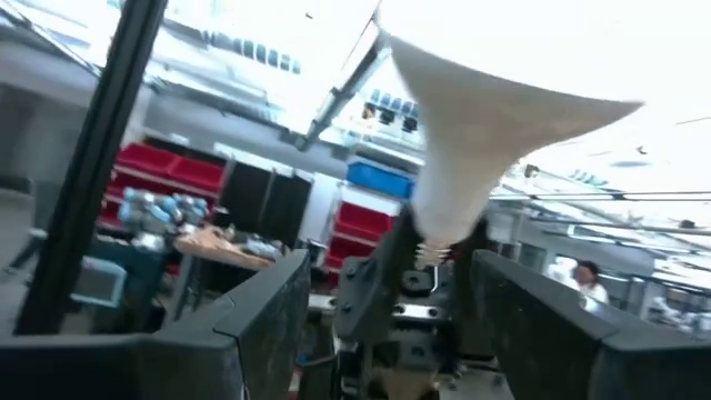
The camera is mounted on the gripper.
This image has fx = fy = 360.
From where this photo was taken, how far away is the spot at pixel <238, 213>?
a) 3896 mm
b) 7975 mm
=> a) 3896 mm
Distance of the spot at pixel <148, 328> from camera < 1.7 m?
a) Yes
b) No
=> b) No
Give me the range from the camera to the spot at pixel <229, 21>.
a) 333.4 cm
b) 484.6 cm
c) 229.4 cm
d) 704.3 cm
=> a) 333.4 cm
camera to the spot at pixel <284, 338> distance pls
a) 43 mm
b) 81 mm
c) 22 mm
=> b) 81 mm
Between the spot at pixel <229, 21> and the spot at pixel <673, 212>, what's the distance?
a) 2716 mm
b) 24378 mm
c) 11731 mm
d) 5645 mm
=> d) 5645 mm
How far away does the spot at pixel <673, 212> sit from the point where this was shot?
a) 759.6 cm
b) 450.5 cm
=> b) 450.5 cm
